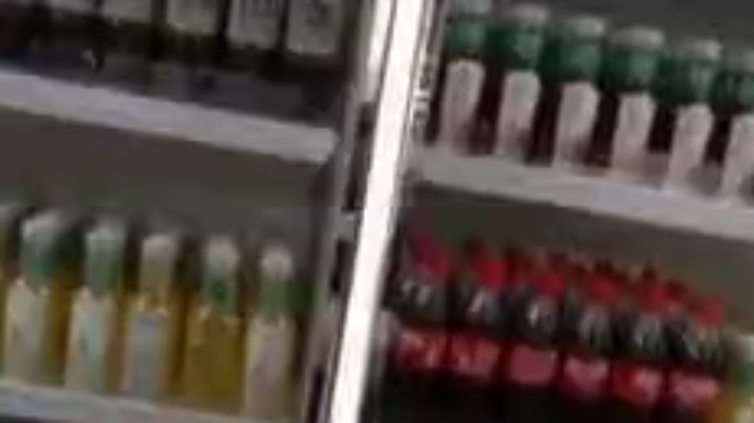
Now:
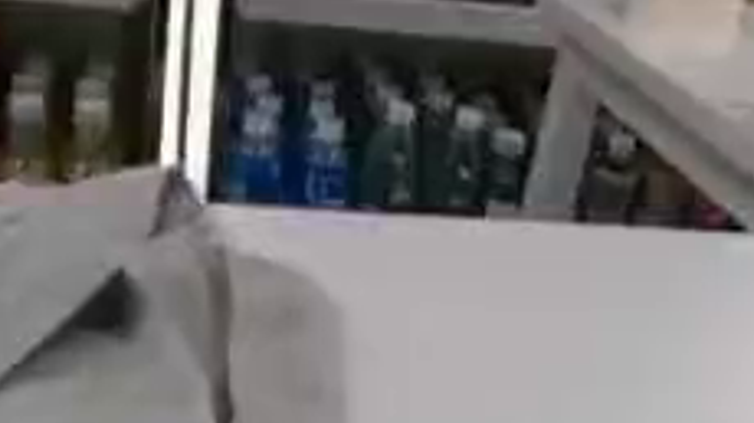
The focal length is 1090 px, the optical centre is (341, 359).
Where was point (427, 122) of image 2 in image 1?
out of view
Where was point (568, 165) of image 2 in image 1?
out of view
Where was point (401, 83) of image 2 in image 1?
out of view
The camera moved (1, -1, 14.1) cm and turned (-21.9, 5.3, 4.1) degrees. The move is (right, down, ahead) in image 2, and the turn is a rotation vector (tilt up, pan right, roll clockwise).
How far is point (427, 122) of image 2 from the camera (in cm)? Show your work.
In image 1: out of view, so can't triangulate
Estimated depth ≈ 125.4 cm
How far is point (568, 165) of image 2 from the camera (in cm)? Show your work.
In image 1: out of view, so can't triangulate
Estimated depth ≈ 109.3 cm
